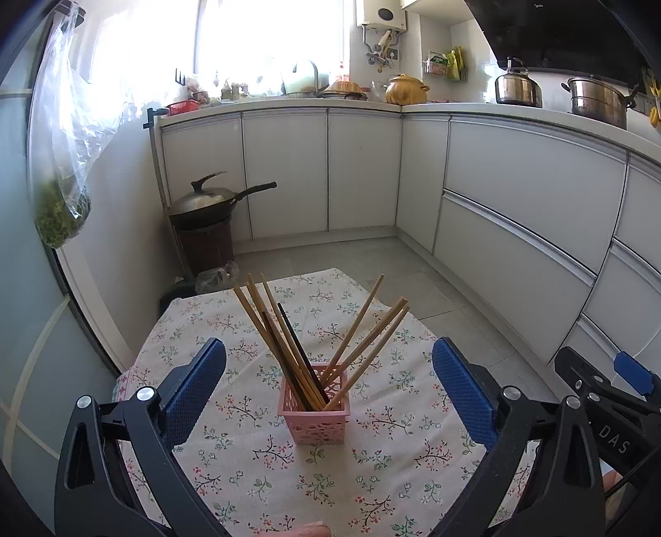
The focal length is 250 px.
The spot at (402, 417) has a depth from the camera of 0.32 m.
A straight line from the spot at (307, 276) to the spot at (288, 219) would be 0.73 m long.
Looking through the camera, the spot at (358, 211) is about 1.36 m away.
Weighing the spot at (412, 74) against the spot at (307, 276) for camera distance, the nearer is the spot at (307, 276).
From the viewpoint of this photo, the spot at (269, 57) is 1.24 m away.
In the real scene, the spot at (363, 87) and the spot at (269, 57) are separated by 0.69 m, point to point.
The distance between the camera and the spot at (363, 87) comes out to 1.42 m.
